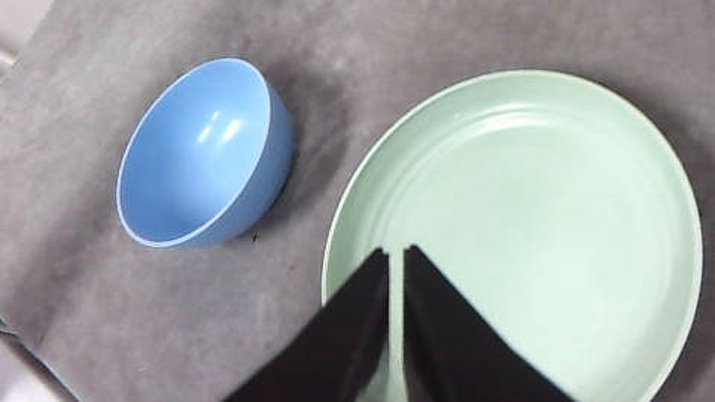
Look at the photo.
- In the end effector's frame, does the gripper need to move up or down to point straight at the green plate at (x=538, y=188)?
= down
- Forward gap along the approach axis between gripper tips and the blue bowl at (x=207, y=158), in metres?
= 0.357
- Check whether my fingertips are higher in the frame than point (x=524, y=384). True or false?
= true
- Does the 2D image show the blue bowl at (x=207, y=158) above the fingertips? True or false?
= true
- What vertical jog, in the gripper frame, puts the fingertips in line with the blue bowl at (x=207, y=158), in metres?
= 0.148 down
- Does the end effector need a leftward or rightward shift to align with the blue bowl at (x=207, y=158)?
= left
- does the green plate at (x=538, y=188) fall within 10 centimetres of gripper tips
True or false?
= false
